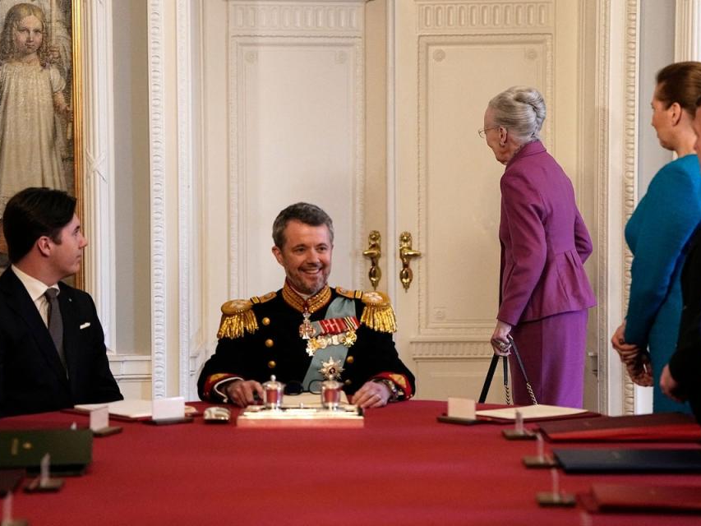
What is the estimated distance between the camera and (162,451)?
514 centimetres

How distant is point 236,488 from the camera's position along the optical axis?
4356mm

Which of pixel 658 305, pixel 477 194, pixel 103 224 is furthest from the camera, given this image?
pixel 477 194

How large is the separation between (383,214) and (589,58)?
1676mm

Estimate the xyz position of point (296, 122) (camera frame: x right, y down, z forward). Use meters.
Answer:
(-0.31, -0.81, 12.45)

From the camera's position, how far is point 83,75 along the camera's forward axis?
10.3 meters

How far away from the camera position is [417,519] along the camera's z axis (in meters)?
3.86

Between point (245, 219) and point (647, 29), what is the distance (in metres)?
2.87

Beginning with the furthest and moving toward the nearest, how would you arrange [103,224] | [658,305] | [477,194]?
[477,194] → [103,224] → [658,305]

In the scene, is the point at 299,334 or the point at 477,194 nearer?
the point at 299,334

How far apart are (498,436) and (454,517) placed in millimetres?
1567

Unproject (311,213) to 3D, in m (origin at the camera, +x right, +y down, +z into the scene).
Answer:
(-0.14, -0.17, 7.51)

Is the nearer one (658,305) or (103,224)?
(658,305)

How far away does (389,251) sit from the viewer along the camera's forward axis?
12.3 meters

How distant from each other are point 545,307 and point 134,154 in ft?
8.07

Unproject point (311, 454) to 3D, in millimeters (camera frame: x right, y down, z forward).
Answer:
(-91, 444, 5016)

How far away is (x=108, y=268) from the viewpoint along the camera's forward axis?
10472 mm

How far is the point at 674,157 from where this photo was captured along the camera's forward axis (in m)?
10.5

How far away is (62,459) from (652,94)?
21.1 feet

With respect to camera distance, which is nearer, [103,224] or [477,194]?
[103,224]

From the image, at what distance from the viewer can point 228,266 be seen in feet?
40.9

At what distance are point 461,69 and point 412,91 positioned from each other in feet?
0.99

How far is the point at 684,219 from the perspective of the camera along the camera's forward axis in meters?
6.96
